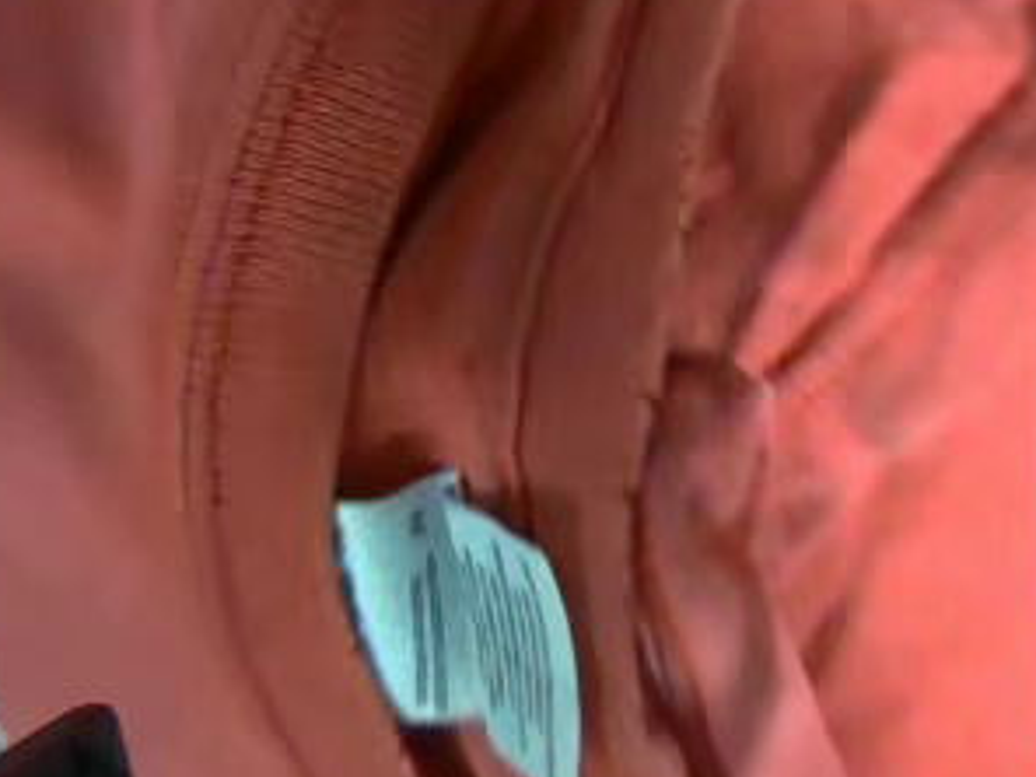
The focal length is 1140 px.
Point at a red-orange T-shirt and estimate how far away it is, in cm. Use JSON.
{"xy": [215, 124], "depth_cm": 17.4}
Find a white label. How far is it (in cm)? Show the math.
Position in the image: (456, 596)
Edge pixels: (419, 484), (508, 760)
Size in pixels = sqrt((508 - 419)**2 + (760 - 484)**2) = 290 px
True size ~ 4.8 cm
Distance = focal length * true size / size in pixels = 1140 * 4.8 / 290 = 18.9 cm
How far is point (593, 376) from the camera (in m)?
0.179
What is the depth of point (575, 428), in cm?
18.0
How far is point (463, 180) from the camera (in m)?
0.180
